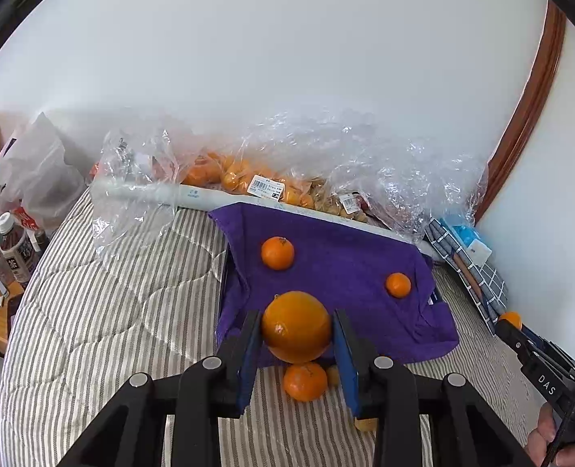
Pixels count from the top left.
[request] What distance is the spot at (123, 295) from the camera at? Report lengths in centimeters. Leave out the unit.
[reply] 22.6
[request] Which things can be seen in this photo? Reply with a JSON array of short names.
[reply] ["oranges", "black gripper fingers", "purple cloth item", "clear plastic bags", "striped fabric surface", "brown bottle", "yellowish round fruit", "white label with a barcode"]
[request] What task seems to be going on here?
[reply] Picking up and moving fruit
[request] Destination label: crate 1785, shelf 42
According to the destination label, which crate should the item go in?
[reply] Crate 1785
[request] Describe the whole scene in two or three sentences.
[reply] A black two-fingered gripper holds an orange above a striped fabric surface, with a purple cloth item just beyond it. More round fruit lies on and near the purple cloth, and clear plastic bags, some with orange fruit inside, sit behind it. A brown bottle stands at the left edge, and part of another black device and a hand show at the right.
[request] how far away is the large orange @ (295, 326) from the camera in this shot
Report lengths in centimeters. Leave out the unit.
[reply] 10.0
